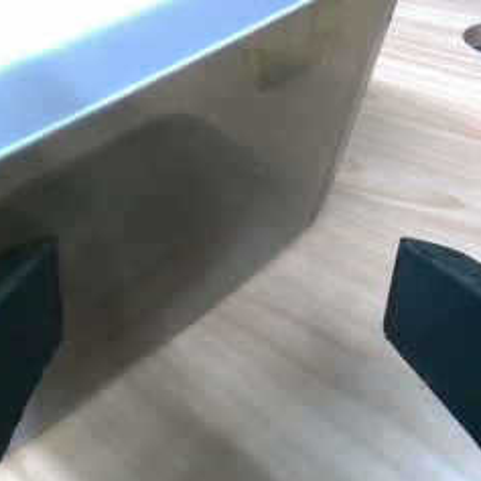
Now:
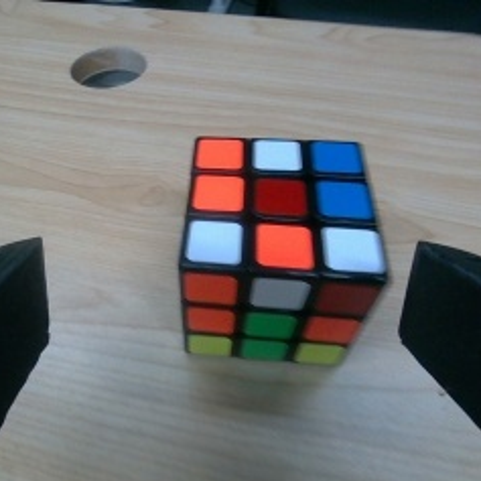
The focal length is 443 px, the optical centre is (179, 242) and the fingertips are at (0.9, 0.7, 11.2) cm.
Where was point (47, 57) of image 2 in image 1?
[435, 22]
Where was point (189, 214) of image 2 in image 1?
out of view
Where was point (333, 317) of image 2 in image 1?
out of view
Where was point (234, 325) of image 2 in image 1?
out of view
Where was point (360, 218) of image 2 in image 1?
out of view
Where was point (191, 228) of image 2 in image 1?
out of view
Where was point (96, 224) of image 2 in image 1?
out of view
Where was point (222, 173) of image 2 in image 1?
out of view
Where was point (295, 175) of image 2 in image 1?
out of view
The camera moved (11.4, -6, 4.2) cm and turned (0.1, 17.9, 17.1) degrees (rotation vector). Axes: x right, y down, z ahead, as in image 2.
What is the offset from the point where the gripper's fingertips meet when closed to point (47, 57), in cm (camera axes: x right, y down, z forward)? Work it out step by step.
Same point in image 1: (435, 22)
Lens distortion: small
With the camera's turn undone = (435, 22) rotated by (-0.1, -17.9, -17.1) degrees = (210, 4)
Disparity in x = 210 - 47 = 163 px
Pixels from centre = 210 - 179 = 31 px
Depth = (focal length * move right - pixels from centre * move ahead) / disparity = (443 * 11.4 - 31 * 4.2) / 163 = (5050.2 - 130.2) / 163 = 4920 / 163 = 30.2 cm
Right of the camera = (x - centre x) * depth / focal length = (47 - 179) * 30.2 / 443 = -9.0 cm
Down from the camera = (y - centre y) * depth / focal length = (57 - 242) * 30.2 / 443 = -12.6 cm
Offset = (right, down, depth) - fingertips = (-9.0, -12.6, 30.2) - (0.9, 0.7, 11.2) = (-9.9, -13.3, 19.0) cm
Between the fingers? no
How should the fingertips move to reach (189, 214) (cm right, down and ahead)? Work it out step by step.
Same point in image 1: out of view, so can't triangulate
Depth by eye ≈ 13.2 cm
Right of the camera = (x - centre x) * depth / focal length = (189 - 179) * 13.2 / 443 = 0.3 cm
Down from the camera = (y - centre y) * depth / focal length = (214 - 242) * 13.2 / 443 = -0.8 cm
Offset = (right, down, depth) - fingertips = (0.3, -0.8, 13.2) - (0.9, 0.7, 11.2) = (-0.6, -1.5, 2.0) cm
Between the fingers? no
